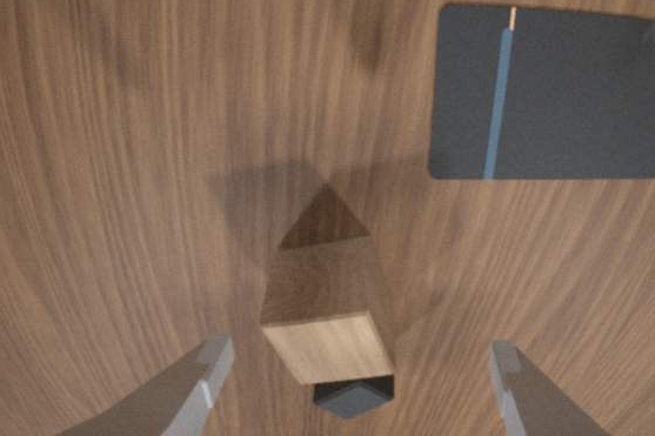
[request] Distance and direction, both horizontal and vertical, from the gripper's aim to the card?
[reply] Correction is 5.7 cm to the right and 5.8 cm up.
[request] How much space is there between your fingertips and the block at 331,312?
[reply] It measures 2.5 cm.
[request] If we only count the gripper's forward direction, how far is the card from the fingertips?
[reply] 3.8 cm forward.
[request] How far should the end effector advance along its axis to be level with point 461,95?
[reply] Looks like 3.7 cm.
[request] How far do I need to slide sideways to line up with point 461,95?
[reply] It comes to 2.7 cm to the right.
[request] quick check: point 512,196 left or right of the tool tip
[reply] Easy: right.
